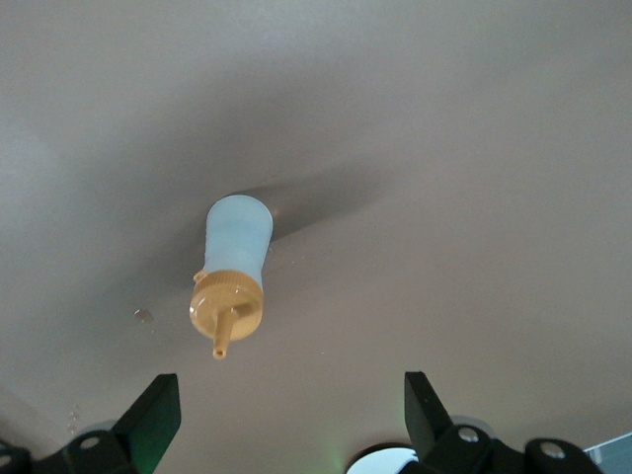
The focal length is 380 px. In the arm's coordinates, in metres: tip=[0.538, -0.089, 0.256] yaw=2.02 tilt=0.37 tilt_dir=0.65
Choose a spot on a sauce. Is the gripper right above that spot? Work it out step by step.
Sauce: at (233, 273)
Going straight down, the gripper lands at: (284, 179)
Offset right in the image ≈ -0.041 m
Offset up in the image ≈ -0.026 m
Image right, in the arm's axes = (cos(yaw), sin(yaw)) = (cos(2.02), sin(2.02)) = (-0.434, 0.901)
Image up, in the arm's axes = (-sin(yaw), cos(yaw)) = (-0.901, -0.434)
Move = offset right * image right + offset up * image up = -0.041 * (-0.434, 0.901) + (-0.026) * (-0.901, -0.434) = (0.041, -0.026) m
New position = tip + move = (0.538, -0.089) + (0.041, -0.026) = (0.579, -0.115) m
Distance to move = sqrt(0.041^2 + (-0.026)^2) = 0.049 m
Lined up (within 0.02 m)? 0.049 >= 0.02, so no
